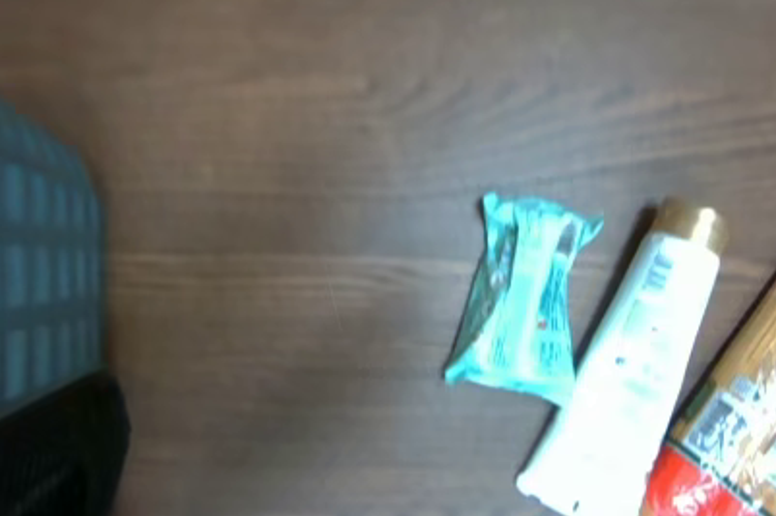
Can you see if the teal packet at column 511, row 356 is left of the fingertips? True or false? false
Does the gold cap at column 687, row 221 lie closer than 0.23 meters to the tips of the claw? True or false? false
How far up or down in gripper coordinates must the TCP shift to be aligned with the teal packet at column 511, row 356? You'd move 0.193 meters down.
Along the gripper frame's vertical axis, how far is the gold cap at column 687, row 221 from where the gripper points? The gripper should go 0.121 meters down.
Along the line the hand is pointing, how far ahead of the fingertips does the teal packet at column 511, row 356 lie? About 0.231 meters along the axis.
